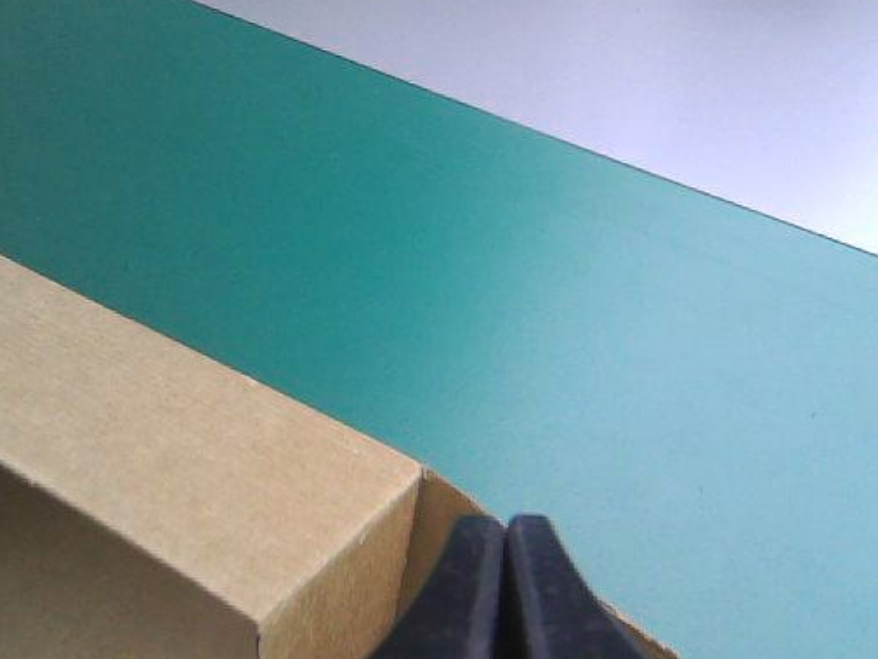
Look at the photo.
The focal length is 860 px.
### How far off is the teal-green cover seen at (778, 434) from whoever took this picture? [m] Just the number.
0.507

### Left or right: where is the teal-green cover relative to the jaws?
right

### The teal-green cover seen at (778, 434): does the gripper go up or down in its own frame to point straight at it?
down

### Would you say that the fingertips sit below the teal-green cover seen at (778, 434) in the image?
yes

